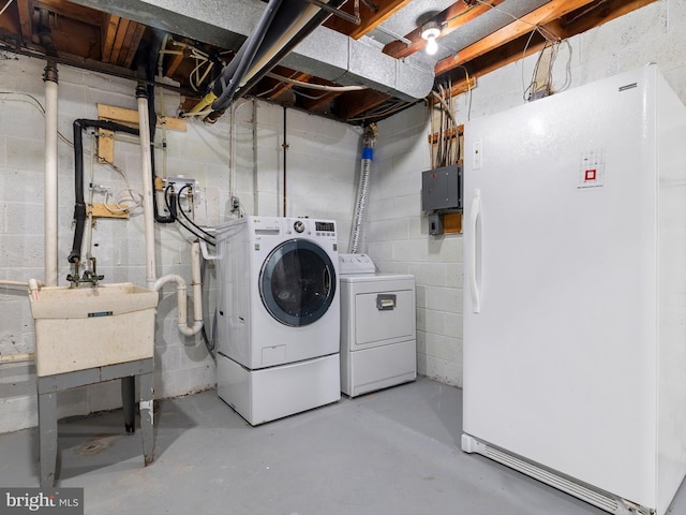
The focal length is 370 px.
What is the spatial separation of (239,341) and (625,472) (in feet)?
6.85

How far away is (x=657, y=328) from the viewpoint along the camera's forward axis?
1.38 metres

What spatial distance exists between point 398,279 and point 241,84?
179cm

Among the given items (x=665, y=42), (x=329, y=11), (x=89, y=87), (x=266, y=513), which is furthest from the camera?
(x=89, y=87)

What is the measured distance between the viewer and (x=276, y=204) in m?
3.24

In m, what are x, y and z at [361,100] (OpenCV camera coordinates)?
(0.17, -1.45, 3.40)

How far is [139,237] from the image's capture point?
264cm

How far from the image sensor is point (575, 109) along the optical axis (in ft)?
5.11

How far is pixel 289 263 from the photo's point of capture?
2.48 meters

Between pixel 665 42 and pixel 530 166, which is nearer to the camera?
pixel 530 166

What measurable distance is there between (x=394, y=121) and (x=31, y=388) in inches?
136

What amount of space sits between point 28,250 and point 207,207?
44.9 inches

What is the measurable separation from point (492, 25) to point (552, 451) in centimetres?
245

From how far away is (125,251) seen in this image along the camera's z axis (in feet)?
8.48

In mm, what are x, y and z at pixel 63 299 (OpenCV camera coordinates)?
(-1257, 191, 1651)

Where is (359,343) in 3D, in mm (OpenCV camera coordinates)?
(125, 651, 2770)

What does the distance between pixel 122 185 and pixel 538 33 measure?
9.96 feet

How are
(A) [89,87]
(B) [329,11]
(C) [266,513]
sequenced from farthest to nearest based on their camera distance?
(A) [89,87], (C) [266,513], (B) [329,11]

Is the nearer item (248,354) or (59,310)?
(59,310)

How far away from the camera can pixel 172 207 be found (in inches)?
107

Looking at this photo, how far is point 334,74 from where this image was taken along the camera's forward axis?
2.37 m

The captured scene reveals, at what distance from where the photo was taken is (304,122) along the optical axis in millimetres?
3457
